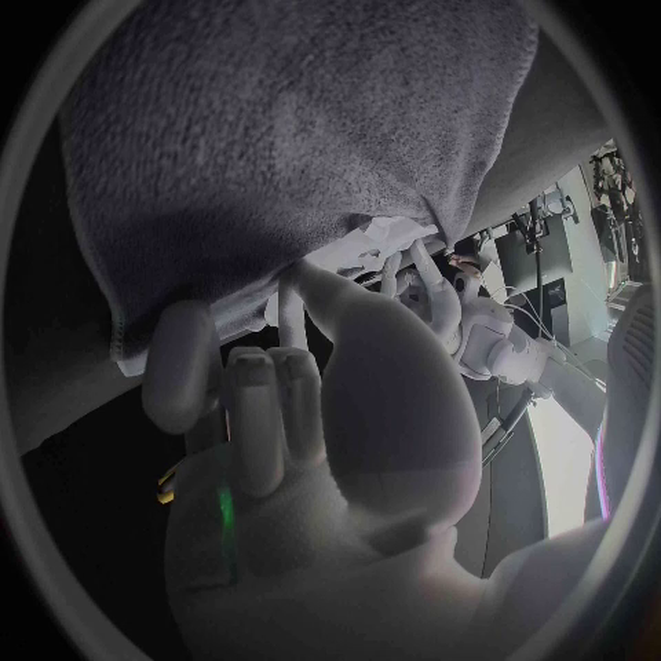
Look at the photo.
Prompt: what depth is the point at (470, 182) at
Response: about 75 mm

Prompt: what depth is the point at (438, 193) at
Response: about 73 mm

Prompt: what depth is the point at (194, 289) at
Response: about 72 mm

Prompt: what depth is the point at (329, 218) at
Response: about 82 mm

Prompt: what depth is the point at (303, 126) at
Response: about 32 mm

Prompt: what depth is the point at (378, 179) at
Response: about 63 mm

